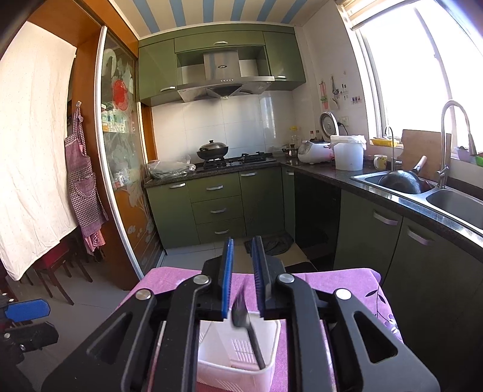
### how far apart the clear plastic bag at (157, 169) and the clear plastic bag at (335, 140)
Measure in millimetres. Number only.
1523

